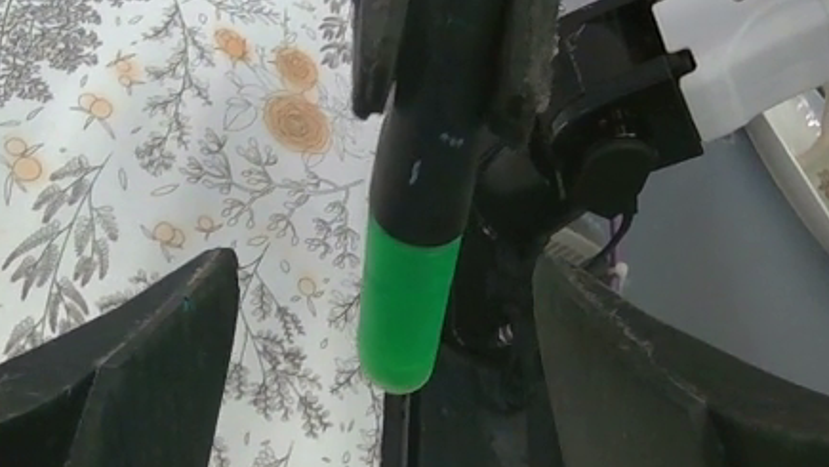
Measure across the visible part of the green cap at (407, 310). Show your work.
Actual size ≈ 1.4 cm
Opposite edges: (361, 300), (443, 318)
Apparent size = √((443 - 361)² + (318 - 300)²) = 84 px
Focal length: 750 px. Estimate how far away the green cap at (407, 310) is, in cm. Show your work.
Distance from the camera = focal length × actual size / apparent size = 750 × 1.4 / 84 = 12.5 cm
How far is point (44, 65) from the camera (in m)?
0.331
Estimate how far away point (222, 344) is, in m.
0.140
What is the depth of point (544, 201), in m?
0.403
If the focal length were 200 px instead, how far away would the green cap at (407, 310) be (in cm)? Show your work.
Distance from the camera = focal length × actual size / apparent size = 200 × 1.4 / 84 = 3.3 cm
